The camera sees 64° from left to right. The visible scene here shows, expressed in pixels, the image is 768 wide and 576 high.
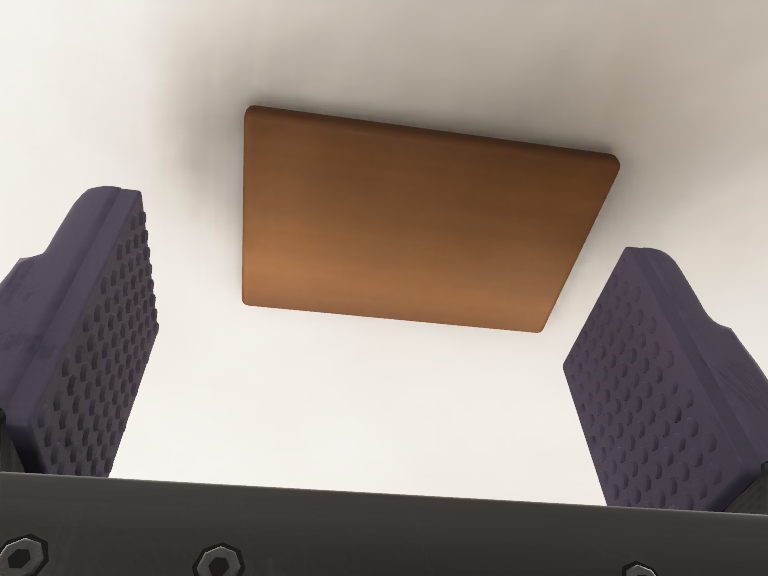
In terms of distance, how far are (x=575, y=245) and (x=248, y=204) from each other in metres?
0.085

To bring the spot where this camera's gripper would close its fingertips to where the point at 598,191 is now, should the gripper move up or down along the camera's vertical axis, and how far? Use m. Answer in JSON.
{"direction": "up", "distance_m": 0.024}

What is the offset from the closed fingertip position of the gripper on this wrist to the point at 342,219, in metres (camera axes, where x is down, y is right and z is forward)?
(-0.018, -0.010, 0.023)

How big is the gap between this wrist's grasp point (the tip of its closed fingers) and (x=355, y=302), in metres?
0.044

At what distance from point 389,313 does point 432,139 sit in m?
0.056

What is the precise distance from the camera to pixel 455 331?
0.630 ft

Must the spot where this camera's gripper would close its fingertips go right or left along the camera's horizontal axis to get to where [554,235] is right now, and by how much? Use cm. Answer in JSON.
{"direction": "right", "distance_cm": 4.5}

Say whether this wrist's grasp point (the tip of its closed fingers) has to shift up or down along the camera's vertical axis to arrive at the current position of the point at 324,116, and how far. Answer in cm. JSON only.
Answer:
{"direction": "up", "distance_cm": 3.9}

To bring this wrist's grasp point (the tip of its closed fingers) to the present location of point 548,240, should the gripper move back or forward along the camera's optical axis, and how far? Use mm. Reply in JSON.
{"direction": "forward", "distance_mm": 30}

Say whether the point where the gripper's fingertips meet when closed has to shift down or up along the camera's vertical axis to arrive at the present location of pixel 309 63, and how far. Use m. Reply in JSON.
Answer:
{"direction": "up", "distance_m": 0.049}

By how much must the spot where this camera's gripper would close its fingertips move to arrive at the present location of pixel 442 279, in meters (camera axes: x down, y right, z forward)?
(-0.003, 0.017, 0.038)

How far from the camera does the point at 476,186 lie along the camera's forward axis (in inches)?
5.88

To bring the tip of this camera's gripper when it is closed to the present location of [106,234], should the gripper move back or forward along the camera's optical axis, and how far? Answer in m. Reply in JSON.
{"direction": "back", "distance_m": 0.030}

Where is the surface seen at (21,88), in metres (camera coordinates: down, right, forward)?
(-0.044, -0.080, 0.136)

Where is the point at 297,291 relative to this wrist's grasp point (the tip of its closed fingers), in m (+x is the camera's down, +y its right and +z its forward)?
(0.001, -0.023, 0.039)

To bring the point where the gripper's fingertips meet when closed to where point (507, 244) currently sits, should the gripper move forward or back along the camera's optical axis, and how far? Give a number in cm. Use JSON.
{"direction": "forward", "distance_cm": 3.0}

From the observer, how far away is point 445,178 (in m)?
0.148

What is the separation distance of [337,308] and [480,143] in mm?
63

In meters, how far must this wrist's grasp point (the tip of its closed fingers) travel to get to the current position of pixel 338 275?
0.038

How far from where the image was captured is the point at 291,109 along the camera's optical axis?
141 millimetres
